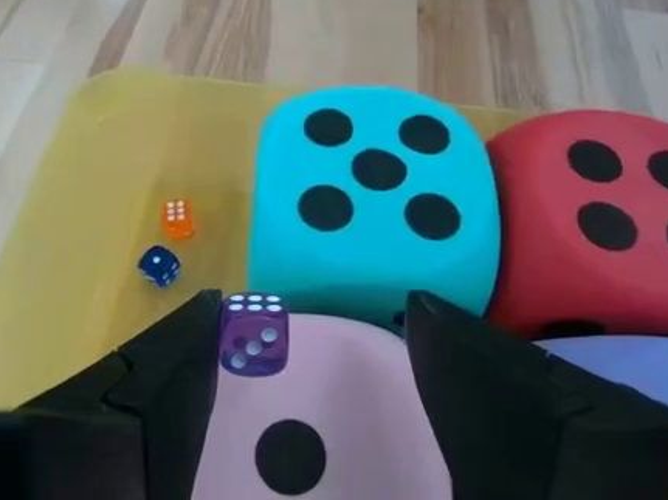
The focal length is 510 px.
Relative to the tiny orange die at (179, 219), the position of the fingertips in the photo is lower.
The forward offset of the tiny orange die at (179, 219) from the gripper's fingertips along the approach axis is 0.12 metres.
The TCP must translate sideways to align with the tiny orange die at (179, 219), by 0.05 metres left.
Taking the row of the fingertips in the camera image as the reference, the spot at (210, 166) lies above it.
